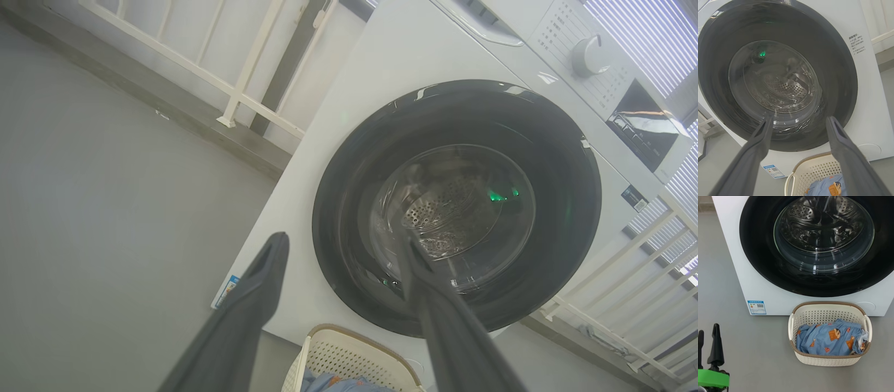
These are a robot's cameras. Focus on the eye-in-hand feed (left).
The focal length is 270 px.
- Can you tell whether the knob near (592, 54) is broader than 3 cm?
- Yes.
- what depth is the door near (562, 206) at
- It's 42.9 cm away.
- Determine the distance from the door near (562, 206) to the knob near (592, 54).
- They're about 22.6 cm apart.
